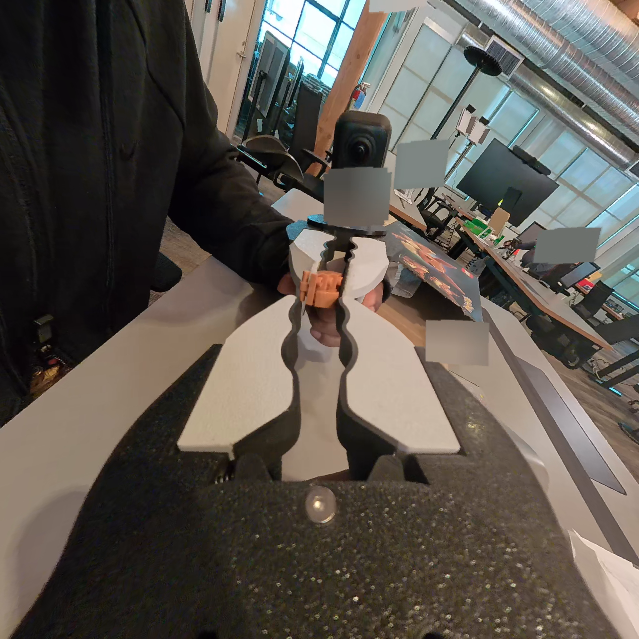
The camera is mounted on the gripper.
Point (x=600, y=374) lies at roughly 372 centimetres from the camera.
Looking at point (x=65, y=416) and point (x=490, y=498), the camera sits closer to point (x=490, y=498).
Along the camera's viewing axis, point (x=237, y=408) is 7 centimetres out.
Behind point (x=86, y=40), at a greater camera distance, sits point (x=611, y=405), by 317 centimetres.
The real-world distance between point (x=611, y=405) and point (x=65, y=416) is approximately 503 centimetres.
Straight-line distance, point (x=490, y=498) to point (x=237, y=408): 6 centimetres.
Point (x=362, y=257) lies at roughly 17 centimetres from the camera.
